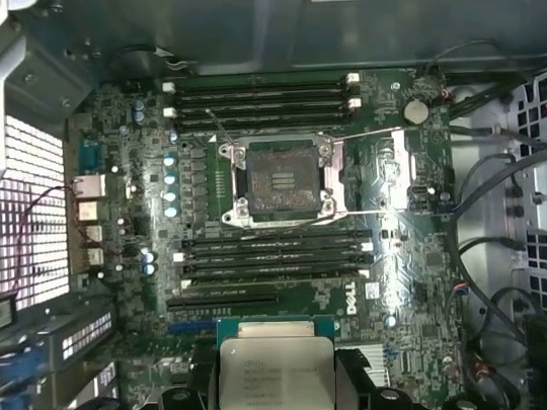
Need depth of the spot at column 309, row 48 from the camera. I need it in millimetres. 301 millimetres
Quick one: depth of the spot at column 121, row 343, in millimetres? 306 millimetres
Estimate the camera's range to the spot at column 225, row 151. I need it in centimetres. 33.5 centimetres
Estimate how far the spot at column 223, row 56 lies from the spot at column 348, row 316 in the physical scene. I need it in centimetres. 23.1 centimetres
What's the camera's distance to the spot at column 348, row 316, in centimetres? 33.3 centimetres
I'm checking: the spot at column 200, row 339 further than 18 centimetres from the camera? Yes
